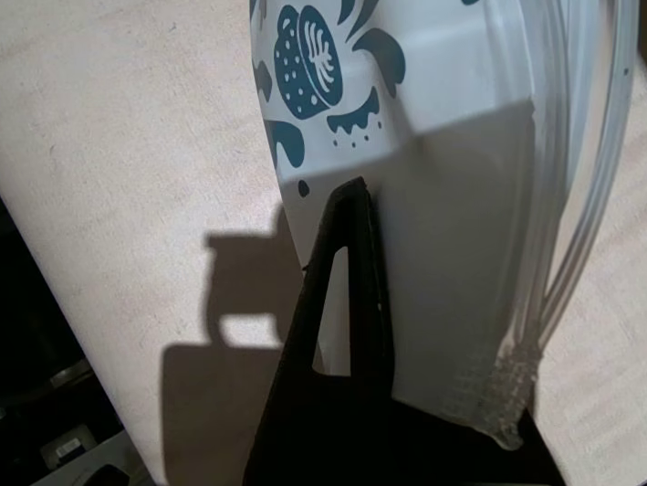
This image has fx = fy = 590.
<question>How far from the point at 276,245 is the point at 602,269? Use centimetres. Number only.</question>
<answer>10.3</answer>
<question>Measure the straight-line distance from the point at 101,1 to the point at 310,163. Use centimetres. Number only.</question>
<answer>9.9</answer>
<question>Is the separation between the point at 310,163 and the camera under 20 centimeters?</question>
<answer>Yes</answer>
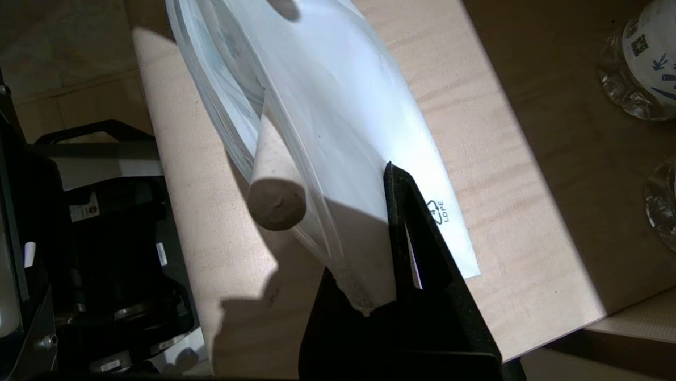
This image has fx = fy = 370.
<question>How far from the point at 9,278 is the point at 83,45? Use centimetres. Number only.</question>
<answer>93.5</answer>
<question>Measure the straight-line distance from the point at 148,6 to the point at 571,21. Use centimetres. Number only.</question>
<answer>27.7</answer>
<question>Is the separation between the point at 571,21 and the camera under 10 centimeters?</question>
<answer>No</answer>
